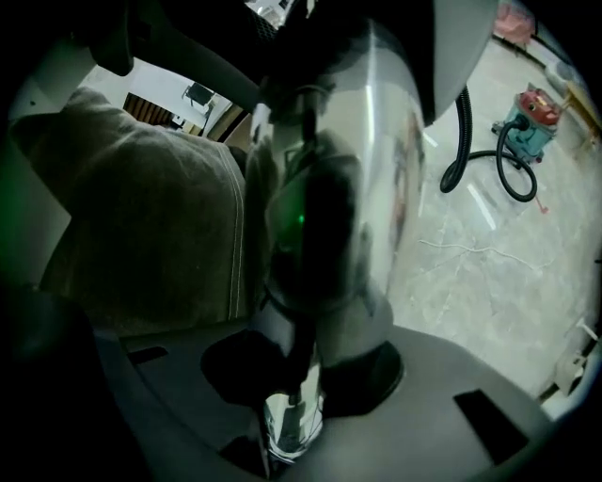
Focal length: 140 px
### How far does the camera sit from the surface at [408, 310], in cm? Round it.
Roughly 64 centimeters.

